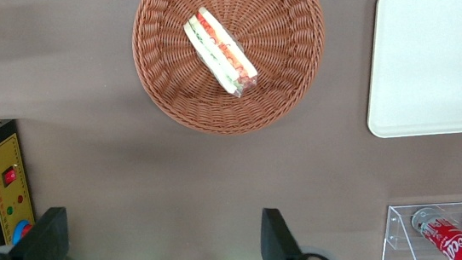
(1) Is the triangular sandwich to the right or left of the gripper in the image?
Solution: right
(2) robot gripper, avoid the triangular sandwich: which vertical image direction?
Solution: down
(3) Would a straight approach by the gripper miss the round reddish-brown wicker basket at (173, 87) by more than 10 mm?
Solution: yes
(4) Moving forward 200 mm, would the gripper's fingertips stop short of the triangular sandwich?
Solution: yes
